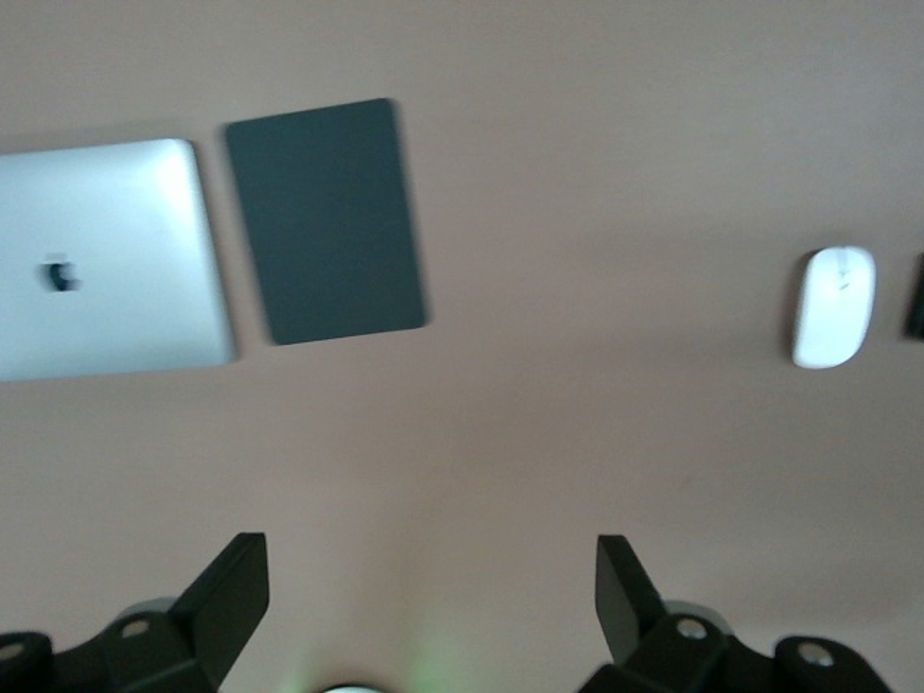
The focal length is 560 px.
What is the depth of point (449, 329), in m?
0.544
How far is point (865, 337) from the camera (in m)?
0.535
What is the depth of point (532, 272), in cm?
52.7
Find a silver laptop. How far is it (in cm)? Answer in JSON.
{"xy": [110, 285], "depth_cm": 53.3}
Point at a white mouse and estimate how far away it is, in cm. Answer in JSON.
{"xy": [839, 285], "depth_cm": 50.1}
